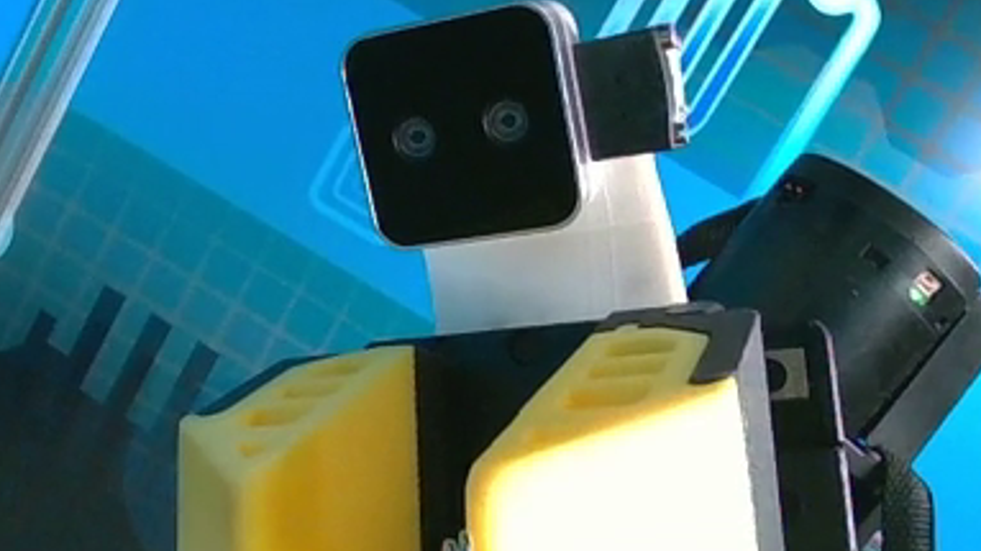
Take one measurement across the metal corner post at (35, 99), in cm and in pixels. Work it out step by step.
Physical size ≈ 4.8 cm
Opposite edges: (0, 82), (62, 112)
Size in pixels = √((62 - 0)² + (112 - 82)²) = 69 px
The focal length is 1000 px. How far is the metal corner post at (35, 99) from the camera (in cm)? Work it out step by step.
Distance from the camera = focal length × physical size / size in pixels = 1000 × 4.8 / 69 = 69.6 cm
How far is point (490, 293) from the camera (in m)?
0.201
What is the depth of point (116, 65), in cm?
74.7
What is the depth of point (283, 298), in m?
0.750
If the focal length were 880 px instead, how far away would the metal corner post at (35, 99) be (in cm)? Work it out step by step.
Distance from the camera = focal length × physical size / size in pixels = 880 × 4.8 / 69 = 61.2 cm
